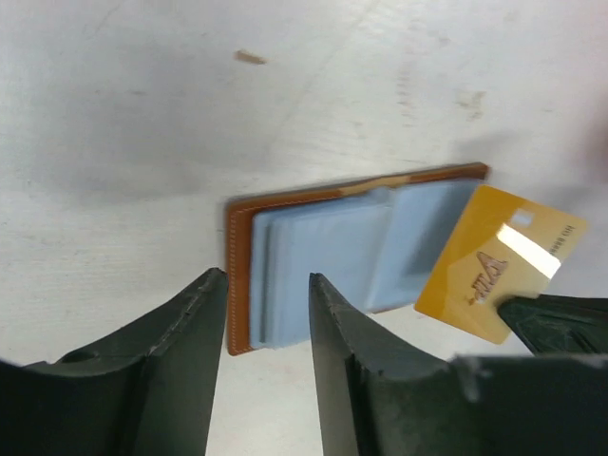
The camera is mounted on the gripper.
I want to know how far pixel (209, 380) is from the camera. Measure in inches. Leave out the unit.
4.6
Which has the larger depth value, pixel (133, 124) or pixel (338, 193)?
pixel (338, 193)
Check whether pixel (332, 37) lies at a greater depth than pixel (344, 408). Return a boolean.
True
Relative to the camera, is pixel (53, 423) farther off than pixel (76, 209)? Return a boolean.
False
